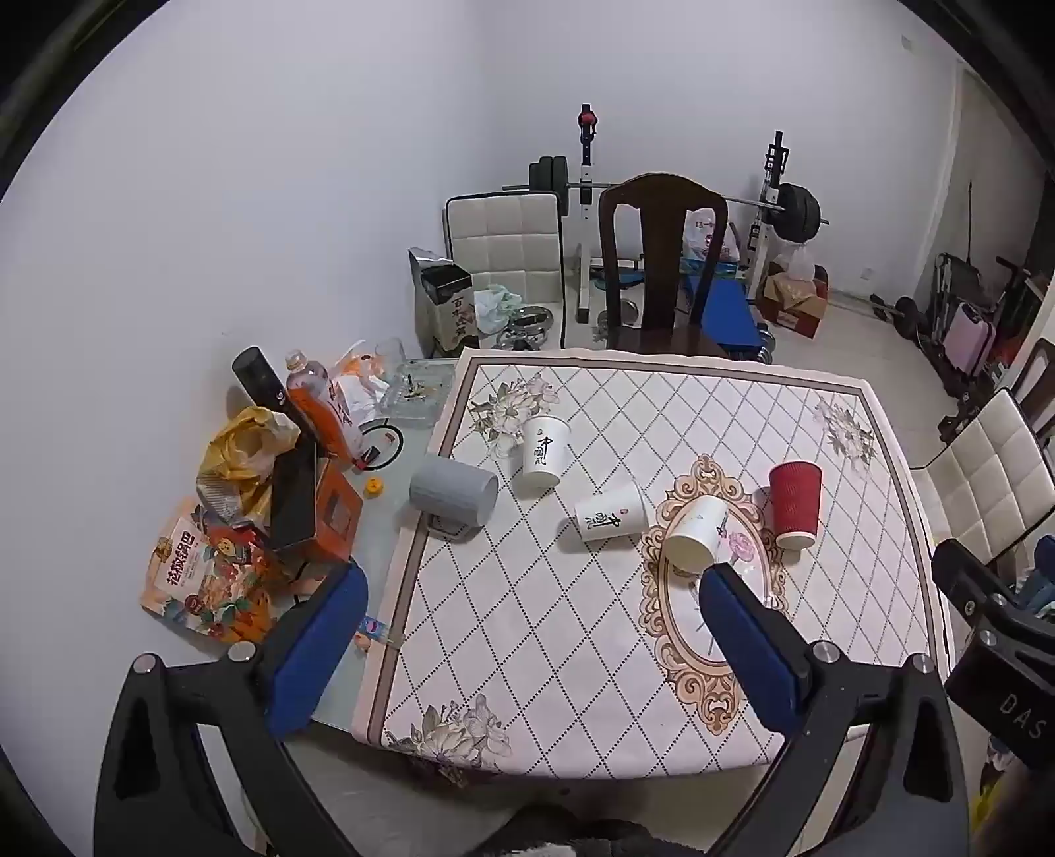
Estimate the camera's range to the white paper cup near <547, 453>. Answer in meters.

0.559 meters or so.

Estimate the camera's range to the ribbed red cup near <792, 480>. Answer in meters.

0.477 meters or so.

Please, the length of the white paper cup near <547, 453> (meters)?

I'd put the white paper cup near <547, 453> at 0.103 meters.

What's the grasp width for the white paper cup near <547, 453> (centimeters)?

That'd be about 6.5 centimeters.

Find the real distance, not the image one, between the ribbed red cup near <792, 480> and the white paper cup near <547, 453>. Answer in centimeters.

Straight line: 35.2 centimeters.

